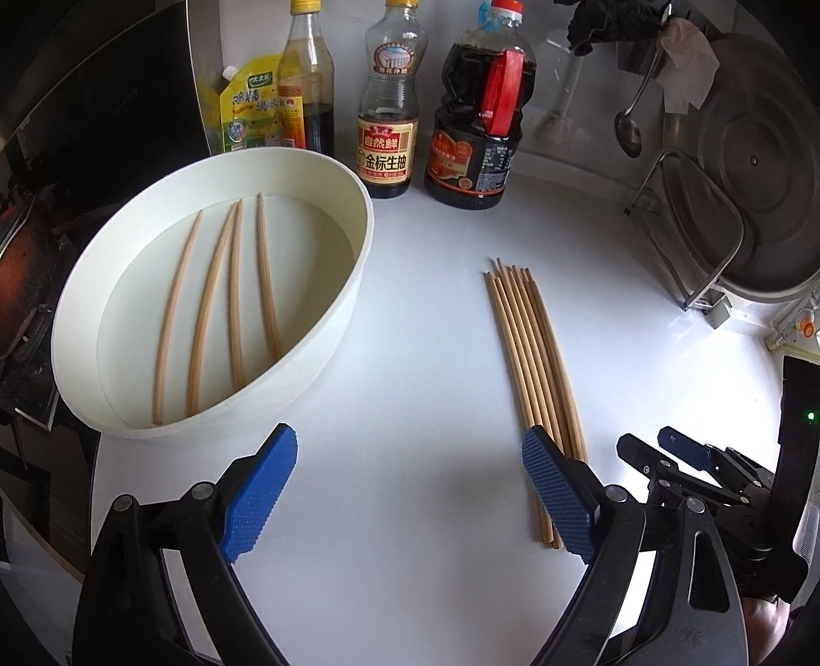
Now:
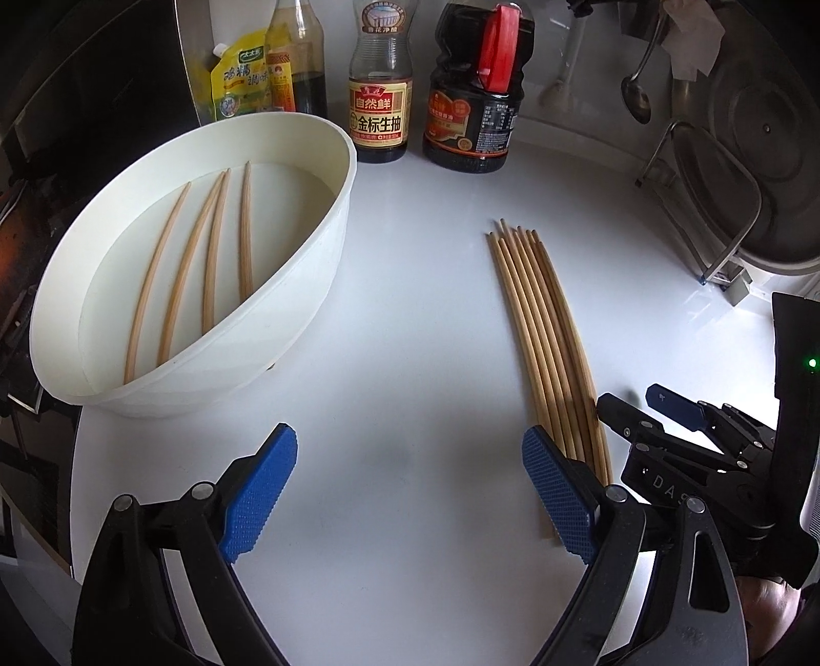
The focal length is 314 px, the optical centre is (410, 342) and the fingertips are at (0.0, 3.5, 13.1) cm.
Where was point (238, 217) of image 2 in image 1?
[255, 251]
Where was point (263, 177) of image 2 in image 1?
[276, 210]
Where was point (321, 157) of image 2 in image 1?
[334, 198]
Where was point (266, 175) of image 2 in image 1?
[279, 209]
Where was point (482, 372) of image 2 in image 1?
[478, 406]
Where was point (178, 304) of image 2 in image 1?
[203, 338]
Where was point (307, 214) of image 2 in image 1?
[322, 253]
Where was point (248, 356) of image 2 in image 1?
[281, 394]
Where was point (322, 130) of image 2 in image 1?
[336, 173]
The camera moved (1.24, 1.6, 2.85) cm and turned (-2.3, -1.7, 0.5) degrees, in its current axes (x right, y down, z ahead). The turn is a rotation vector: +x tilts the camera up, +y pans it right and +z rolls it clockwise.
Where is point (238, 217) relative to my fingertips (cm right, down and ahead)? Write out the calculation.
In image 1: (255, 251)
Lens distortion: too large to triangulate
Depth ≈ 21.7 cm
Right of the camera ≈ -14.2 cm
Down from the camera ≈ -10.3 cm
Offset = (right, down, depth) - fingertips = (-14.2, -10.3, 21.7) - (0.0, 3.5, 13.1) = (-14.2, -13.8, 8.6) cm
Between the fingers? no
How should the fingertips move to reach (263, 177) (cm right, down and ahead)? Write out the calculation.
In image 1: (276, 210)
Lens distortion: too large to triangulate
Depth ≈ 24.6 cm
Right of the camera ≈ -14.0 cm
Down from the camera ≈ -15.8 cm
Offset = (right, down, depth) - fingertips = (-14.0, -15.8, 24.6) - (0.0, 3.5, 13.1) = (-14.0, -19.3, 11.5) cm
Between the fingers? no
